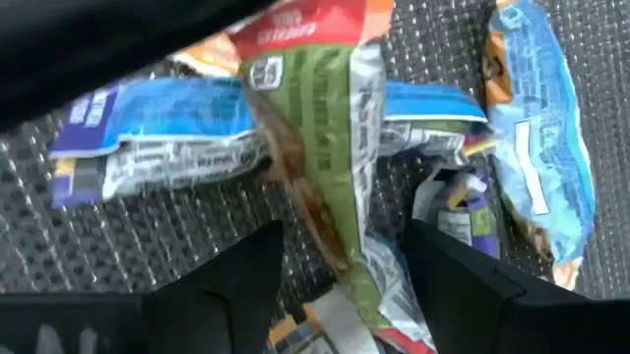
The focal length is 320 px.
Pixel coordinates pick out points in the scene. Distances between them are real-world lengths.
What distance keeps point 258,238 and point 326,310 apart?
0.041m

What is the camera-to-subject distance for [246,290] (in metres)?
0.067

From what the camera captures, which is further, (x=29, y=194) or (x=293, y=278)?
(x=293, y=278)

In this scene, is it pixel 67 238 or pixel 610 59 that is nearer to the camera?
pixel 67 238

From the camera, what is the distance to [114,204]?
0.306 ft

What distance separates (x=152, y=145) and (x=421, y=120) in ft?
0.246

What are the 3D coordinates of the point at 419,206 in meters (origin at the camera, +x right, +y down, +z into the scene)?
(0.040, 0.010, 0.123)

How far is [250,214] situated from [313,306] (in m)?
0.039

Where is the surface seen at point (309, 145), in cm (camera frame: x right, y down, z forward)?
(-0.2, -0.7, 6.2)

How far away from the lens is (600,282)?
0.181 meters

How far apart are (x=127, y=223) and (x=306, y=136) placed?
6.8cm

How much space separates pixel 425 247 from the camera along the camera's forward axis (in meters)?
0.088

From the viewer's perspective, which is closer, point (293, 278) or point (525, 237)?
point (293, 278)

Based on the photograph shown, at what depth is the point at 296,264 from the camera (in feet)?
0.376

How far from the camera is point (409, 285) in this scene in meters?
0.097

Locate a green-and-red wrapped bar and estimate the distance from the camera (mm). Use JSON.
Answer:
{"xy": [325, 138], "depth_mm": 60}

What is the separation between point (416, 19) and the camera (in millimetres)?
127

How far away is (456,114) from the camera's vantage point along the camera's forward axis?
3.87 inches
